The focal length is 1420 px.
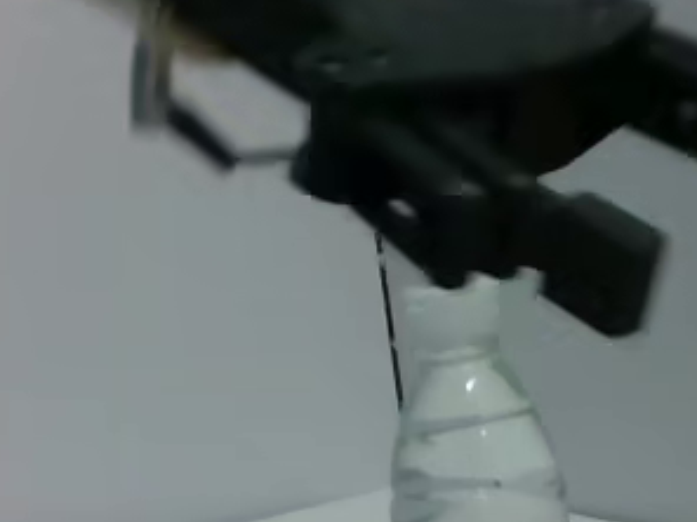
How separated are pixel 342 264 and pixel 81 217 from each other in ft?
0.597

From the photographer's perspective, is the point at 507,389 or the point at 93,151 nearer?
the point at 507,389

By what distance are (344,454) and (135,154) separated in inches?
9.90

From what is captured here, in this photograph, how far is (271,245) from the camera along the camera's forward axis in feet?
3.186

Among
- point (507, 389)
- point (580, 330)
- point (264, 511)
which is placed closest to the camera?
point (507, 389)

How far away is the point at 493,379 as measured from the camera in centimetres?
46.6

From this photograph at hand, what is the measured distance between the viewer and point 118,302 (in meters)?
0.927

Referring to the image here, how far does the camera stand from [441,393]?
18.26 inches

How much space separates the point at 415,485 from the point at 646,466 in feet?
1.215

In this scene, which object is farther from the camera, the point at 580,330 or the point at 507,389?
the point at 580,330

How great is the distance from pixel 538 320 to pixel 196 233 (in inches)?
9.32

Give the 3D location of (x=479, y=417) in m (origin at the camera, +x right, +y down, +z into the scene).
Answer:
(0.042, 0.051, 0.459)

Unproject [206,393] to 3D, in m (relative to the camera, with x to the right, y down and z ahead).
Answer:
(-0.094, 0.088, 0.952)

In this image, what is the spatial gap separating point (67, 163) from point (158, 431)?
0.593ft

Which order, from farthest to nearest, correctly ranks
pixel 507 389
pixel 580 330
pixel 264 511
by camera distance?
pixel 264 511 → pixel 580 330 → pixel 507 389

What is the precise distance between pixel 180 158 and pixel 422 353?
0.504m

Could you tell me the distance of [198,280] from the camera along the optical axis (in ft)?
3.114

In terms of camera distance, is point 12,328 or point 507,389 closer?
point 507,389

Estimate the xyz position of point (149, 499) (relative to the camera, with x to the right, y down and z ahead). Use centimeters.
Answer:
(-12.8, 15.5, 93.6)

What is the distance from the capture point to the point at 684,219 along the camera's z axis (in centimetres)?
74.1

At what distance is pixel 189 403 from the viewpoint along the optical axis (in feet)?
3.109

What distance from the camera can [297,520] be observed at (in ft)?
3.106

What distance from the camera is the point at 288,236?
97.6 cm
